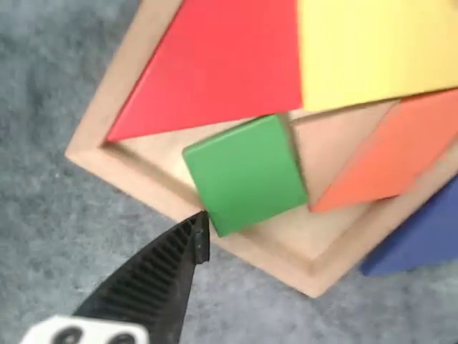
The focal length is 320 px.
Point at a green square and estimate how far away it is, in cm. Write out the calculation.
Position in the image: (246, 176)
Endpoints: (199, 193), (297, 154)
Apparent size = sqrt((297 - 199)^2 + (193 - 154)^2) = 105 px
Real size: about 4.0 cm
Distance = focal length * real size / apparent size = 320 * 4.0 / 105 = 12.2 cm
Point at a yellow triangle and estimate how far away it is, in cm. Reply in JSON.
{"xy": [365, 50], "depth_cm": 10.7}
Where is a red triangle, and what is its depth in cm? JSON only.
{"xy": [214, 64], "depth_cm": 10.6}
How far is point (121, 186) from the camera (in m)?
0.124
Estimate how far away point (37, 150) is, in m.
0.128
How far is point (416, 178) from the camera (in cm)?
12.4
